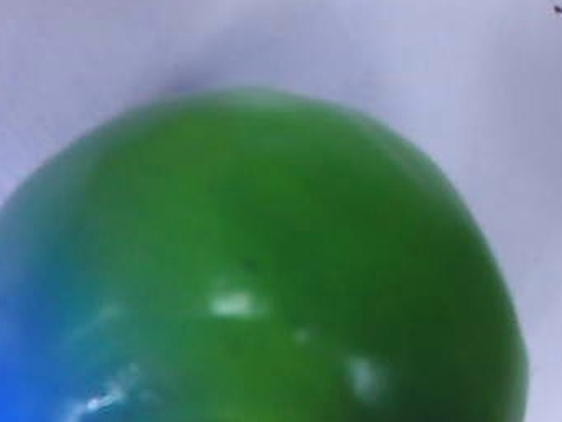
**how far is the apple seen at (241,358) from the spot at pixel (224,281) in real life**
0.008m

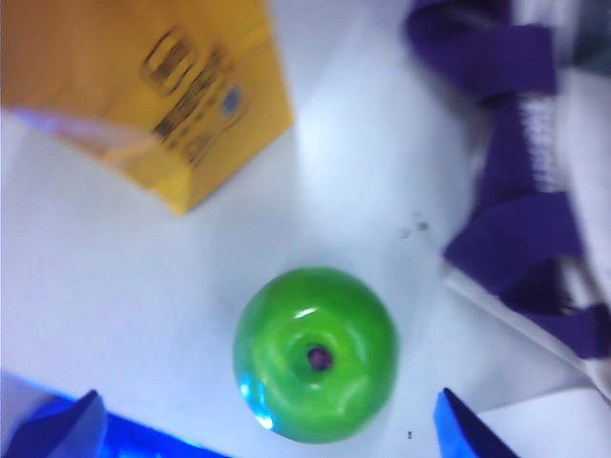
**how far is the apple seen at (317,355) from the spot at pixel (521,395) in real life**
0.133m

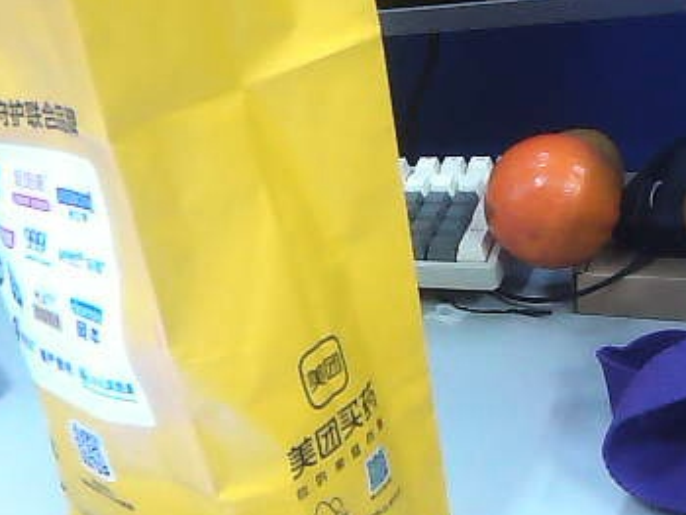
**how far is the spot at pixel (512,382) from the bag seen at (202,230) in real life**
0.285m

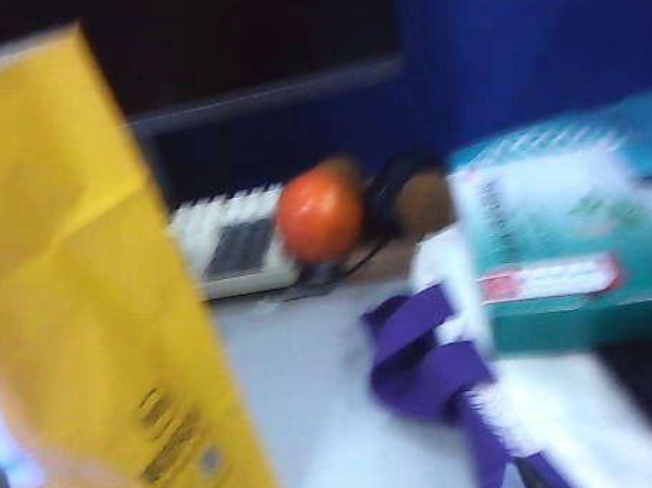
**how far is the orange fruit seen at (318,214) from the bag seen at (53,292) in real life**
0.308m

